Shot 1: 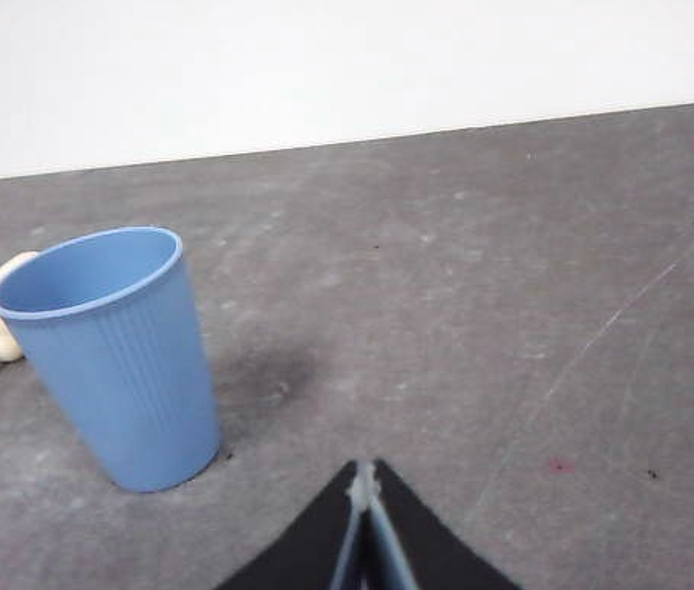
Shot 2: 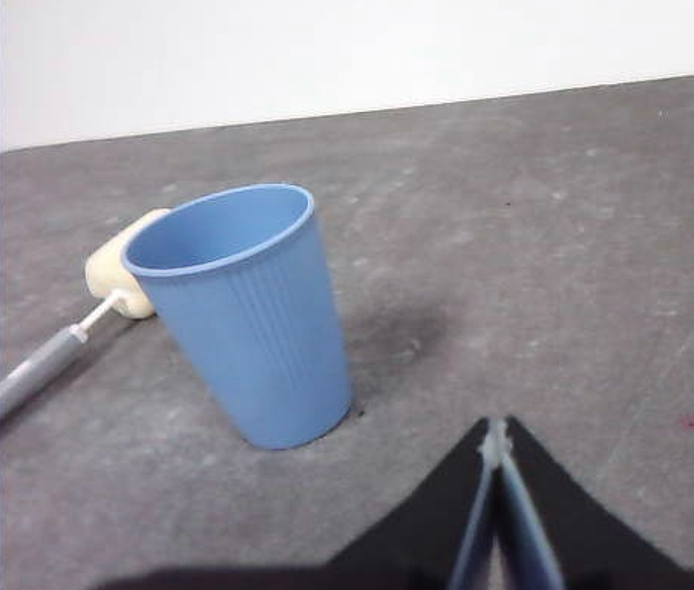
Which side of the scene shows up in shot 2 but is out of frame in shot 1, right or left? left
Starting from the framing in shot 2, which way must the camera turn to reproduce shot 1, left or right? right
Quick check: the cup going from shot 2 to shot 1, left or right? left
